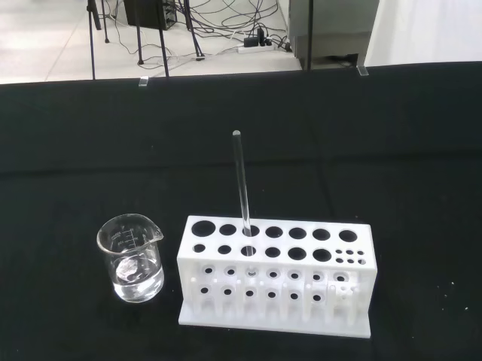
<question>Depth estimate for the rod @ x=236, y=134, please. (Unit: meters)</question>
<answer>approx. 0.437 m</answer>
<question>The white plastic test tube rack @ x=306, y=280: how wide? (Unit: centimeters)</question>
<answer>approx. 13.1 cm</answer>
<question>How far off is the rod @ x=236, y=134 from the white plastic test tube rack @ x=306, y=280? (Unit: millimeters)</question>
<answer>approx. 201 mm</answer>
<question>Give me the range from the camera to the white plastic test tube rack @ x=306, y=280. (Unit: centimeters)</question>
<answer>approx. 53.2 cm</answer>
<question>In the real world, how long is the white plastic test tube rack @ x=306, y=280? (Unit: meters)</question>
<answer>approx. 0.224 m</answer>
